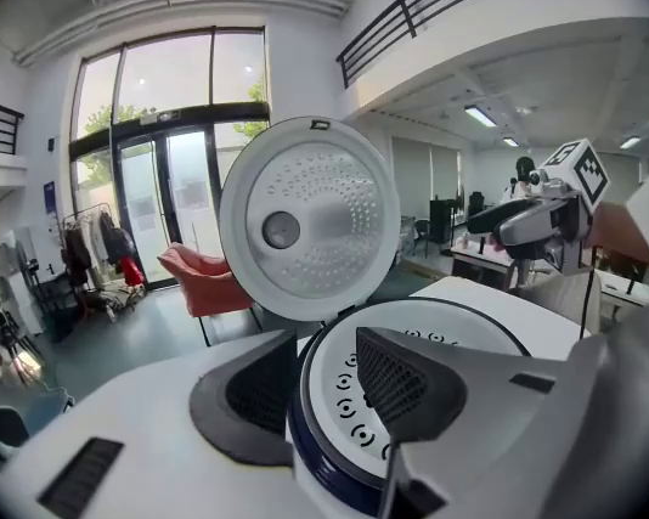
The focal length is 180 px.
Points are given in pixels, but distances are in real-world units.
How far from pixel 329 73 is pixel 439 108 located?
2118 mm

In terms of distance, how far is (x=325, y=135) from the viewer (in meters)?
0.20

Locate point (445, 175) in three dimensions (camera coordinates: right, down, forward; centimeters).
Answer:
(346.6, -232.1, 431.5)

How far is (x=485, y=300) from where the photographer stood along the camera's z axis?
0.54 m

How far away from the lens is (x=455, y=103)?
2.11 m

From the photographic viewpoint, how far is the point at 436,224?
379.7 centimetres

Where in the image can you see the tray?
(357, 407)

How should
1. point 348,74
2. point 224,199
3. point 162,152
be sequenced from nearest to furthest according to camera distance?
point 224,199 < point 162,152 < point 348,74

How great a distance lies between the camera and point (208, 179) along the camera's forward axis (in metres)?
2.34

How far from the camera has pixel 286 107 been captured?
2.25m

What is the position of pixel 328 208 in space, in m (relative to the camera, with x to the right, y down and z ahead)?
(0.006, -0.069, 0.239)

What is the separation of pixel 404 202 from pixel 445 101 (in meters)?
2.19

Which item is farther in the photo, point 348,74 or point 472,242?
point 348,74

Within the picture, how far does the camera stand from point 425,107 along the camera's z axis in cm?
242.4

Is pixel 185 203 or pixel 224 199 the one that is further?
pixel 185 203

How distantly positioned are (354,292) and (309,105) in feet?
10.81

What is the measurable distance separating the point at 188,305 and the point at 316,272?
162.7 centimetres

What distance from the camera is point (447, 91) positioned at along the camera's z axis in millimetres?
1770
